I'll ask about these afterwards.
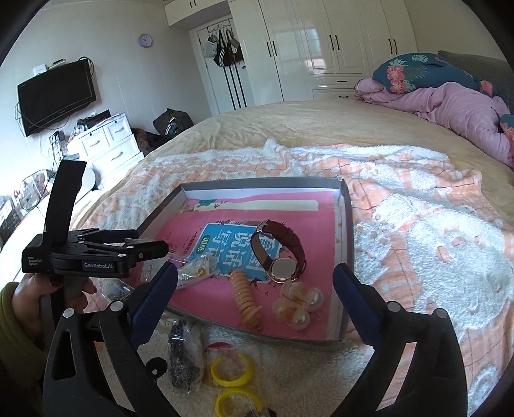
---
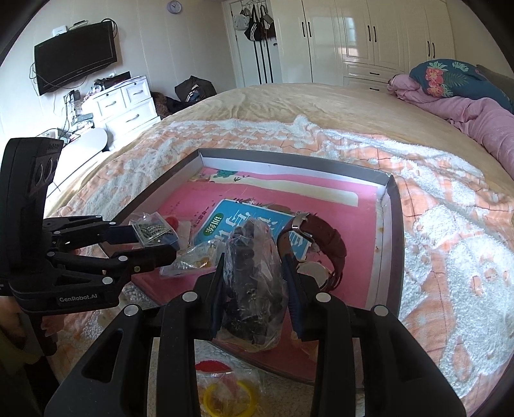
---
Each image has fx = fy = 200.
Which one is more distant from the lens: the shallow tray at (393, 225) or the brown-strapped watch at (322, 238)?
shallow tray
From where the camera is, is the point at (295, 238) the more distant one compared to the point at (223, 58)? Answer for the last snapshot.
No.
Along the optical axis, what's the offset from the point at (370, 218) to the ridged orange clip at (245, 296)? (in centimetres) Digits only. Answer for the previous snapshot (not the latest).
-6.1
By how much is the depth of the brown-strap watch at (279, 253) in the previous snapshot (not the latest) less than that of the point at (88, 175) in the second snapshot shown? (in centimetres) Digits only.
20.9
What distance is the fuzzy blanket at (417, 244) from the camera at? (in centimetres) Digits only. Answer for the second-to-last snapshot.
18.5
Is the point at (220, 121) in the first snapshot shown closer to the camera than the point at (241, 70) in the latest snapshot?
Yes.
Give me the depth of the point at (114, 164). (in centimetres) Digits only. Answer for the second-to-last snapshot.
128.5
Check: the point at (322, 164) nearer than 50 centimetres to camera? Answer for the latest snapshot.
Yes.
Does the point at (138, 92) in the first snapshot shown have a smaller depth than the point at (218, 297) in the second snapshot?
No.
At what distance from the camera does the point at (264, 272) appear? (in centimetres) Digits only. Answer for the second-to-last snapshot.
21.7
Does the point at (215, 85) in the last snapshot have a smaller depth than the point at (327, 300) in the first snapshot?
No.
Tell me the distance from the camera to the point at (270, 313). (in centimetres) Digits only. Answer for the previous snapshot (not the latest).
17.5
